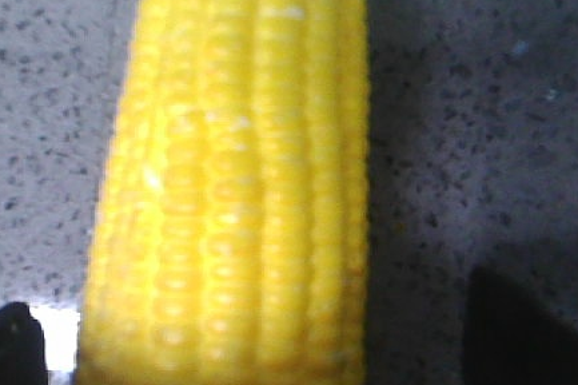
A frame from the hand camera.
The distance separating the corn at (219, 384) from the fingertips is 23 mm.
